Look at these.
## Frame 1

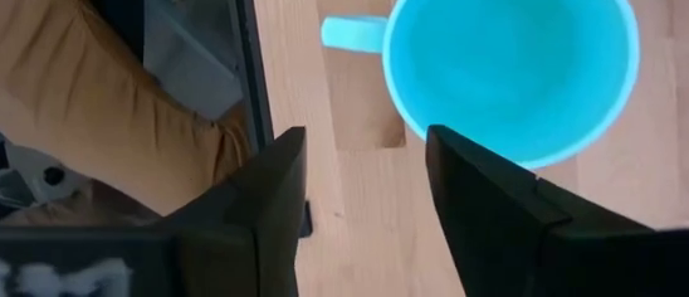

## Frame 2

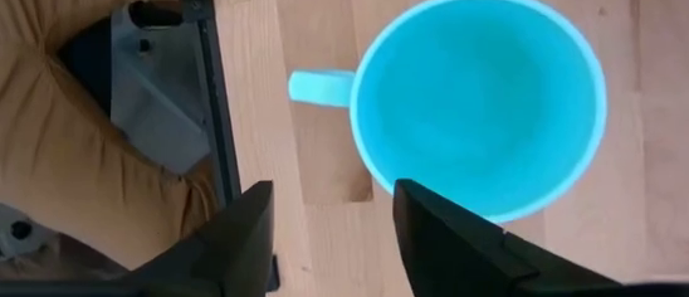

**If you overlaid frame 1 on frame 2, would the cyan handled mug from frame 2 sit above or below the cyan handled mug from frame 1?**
below

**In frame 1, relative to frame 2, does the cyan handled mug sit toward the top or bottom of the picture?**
top

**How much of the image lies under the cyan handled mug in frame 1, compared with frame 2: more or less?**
more

